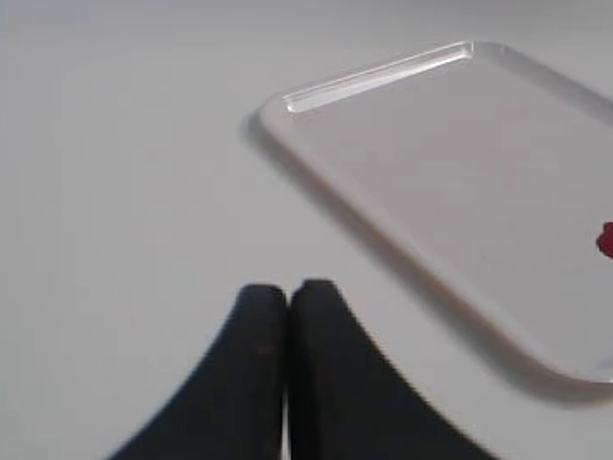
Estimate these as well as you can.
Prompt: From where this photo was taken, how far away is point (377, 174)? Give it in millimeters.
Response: Approximately 459 millimeters.

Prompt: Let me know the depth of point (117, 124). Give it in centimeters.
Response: Approximately 49.2 centimeters.

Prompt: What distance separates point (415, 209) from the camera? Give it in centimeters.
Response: Approximately 43.6 centimeters.

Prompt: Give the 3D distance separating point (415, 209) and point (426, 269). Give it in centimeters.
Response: Approximately 4.7 centimeters.

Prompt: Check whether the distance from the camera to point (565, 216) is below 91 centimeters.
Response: Yes.

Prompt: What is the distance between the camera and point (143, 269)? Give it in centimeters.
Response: Approximately 39.5 centimeters.

